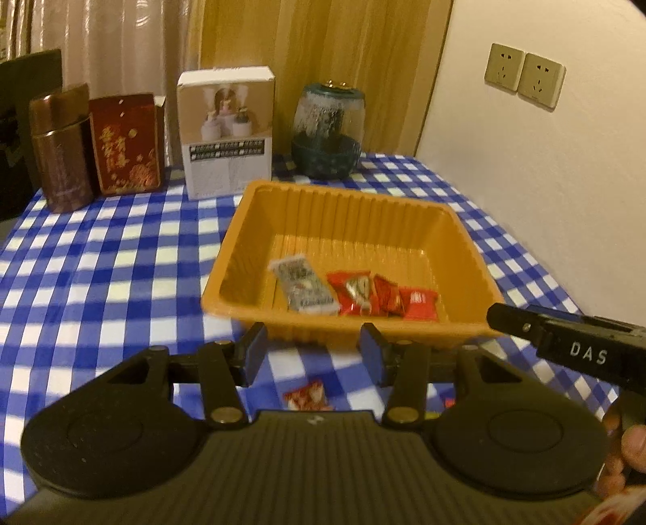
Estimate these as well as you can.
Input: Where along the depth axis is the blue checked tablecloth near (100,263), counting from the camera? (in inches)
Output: 12.0 in
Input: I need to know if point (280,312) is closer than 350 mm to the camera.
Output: yes
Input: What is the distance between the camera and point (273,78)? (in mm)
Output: 357 mm
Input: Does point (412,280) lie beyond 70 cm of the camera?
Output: no
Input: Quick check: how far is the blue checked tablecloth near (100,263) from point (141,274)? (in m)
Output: 0.067 m
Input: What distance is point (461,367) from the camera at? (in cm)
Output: 8.0 cm
